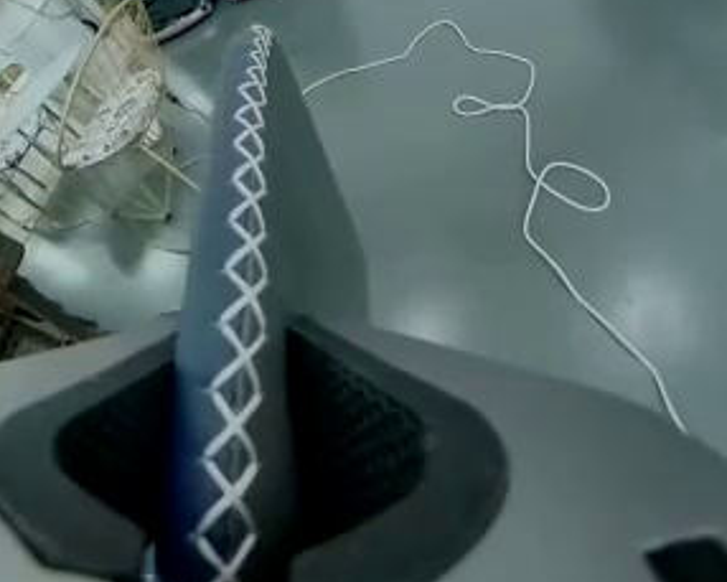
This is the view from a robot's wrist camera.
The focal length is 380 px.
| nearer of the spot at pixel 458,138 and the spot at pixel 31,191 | The spot at pixel 458,138. |
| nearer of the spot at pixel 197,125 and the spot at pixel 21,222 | The spot at pixel 197,125. |
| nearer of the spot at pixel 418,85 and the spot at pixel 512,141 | The spot at pixel 512,141. |
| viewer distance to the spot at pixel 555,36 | 101 centimetres. |
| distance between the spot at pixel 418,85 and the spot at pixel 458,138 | 28 centimetres. |
